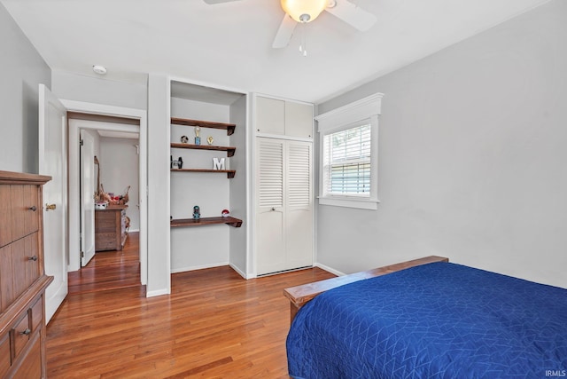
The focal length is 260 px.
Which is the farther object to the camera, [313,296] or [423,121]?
[423,121]

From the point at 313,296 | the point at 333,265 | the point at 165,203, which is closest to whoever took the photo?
the point at 313,296

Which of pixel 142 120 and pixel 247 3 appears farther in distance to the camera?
pixel 142 120

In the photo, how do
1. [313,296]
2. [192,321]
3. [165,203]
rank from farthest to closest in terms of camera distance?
[165,203], [192,321], [313,296]

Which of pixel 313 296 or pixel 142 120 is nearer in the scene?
pixel 313 296

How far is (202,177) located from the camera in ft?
12.3

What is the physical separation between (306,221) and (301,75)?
6.37 ft

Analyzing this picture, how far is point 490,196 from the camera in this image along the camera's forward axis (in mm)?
1930

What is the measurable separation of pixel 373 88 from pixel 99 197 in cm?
554

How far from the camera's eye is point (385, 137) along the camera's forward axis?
273 cm

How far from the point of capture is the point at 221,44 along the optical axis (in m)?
2.21

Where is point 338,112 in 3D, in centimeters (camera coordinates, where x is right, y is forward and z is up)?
(70, 329, 97)

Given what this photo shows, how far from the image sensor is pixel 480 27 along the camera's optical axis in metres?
1.94

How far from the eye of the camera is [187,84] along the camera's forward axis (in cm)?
302

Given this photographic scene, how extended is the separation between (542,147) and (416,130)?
2.99ft

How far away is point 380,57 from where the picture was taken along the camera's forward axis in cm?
239

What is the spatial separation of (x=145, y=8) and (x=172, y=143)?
1.68 metres

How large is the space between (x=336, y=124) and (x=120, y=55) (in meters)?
2.42

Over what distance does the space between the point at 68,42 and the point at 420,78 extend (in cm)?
308

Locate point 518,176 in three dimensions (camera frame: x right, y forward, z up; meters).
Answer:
(1.61, 1.78, 0.09)

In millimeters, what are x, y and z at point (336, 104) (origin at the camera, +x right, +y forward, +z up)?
(691, 3418, 1114)

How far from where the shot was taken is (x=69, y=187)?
352 cm

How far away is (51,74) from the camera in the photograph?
2695 mm
